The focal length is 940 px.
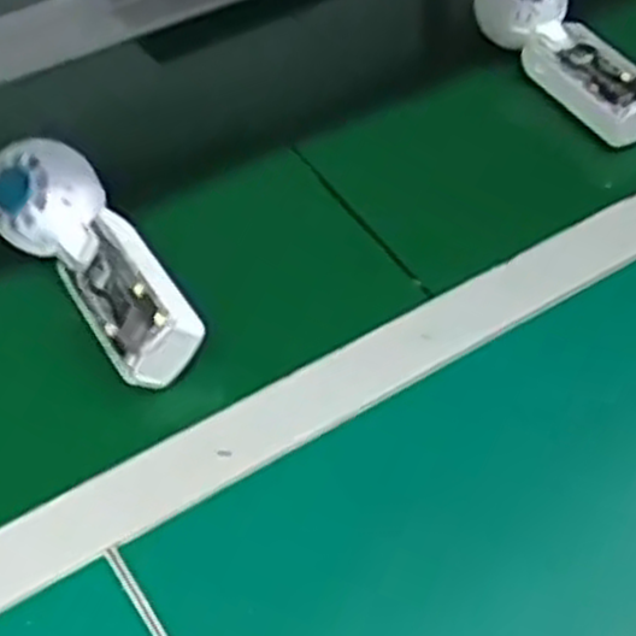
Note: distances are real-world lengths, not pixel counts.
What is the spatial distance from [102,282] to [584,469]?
0.28 metres

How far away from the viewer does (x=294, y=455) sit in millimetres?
473

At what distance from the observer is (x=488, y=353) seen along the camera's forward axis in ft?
1.65

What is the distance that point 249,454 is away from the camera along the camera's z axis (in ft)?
1.56

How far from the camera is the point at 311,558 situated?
435mm

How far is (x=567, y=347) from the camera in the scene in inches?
19.77

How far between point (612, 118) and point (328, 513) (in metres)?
0.33

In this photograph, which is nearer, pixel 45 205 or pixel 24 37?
pixel 45 205

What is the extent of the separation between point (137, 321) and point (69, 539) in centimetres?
12.0

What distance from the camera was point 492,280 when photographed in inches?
21.10

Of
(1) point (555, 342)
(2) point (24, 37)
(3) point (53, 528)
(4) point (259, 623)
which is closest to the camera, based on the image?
(4) point (259, 623)

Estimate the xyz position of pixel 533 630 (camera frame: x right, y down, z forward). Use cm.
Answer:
(9.6, 14.1, 40.6)

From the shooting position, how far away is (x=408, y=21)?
3.730 ft

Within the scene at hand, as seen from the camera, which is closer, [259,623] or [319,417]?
[259,623]

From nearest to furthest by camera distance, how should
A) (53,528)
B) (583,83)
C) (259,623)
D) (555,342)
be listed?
(259,623) < (53,528) < (555,342) < (583,83)

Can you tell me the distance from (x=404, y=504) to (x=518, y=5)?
1.261 feet

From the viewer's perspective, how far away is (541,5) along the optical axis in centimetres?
66.9

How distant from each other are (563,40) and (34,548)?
1.576 feet

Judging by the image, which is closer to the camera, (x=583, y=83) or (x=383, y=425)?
(x=383, y=425)

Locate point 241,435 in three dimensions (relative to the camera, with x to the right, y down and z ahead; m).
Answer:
(-0.038, 0.059, 0.476)

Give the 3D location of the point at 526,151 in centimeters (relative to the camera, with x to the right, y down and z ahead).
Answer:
(15.1, -12.0, 68.6)

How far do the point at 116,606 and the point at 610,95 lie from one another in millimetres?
441

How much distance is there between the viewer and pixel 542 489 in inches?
18.29
